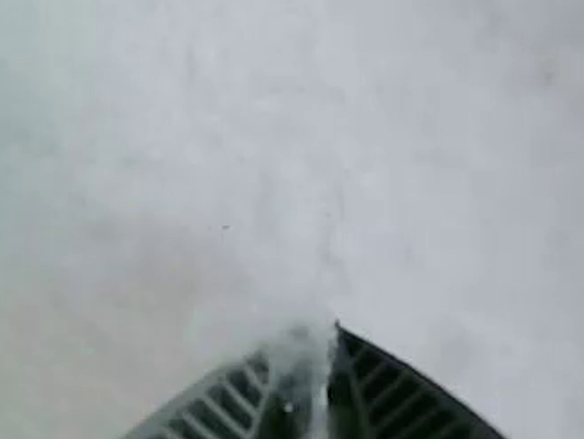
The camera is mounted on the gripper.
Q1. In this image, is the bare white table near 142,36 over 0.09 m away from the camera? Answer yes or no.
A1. Yes

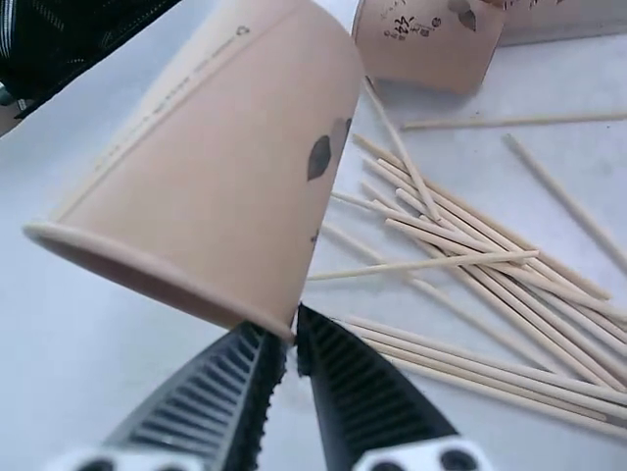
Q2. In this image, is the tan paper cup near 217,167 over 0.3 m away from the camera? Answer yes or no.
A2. No

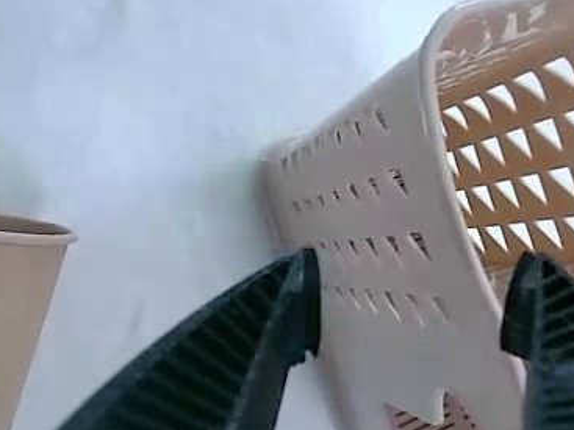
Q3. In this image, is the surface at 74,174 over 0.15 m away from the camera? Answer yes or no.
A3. Yes

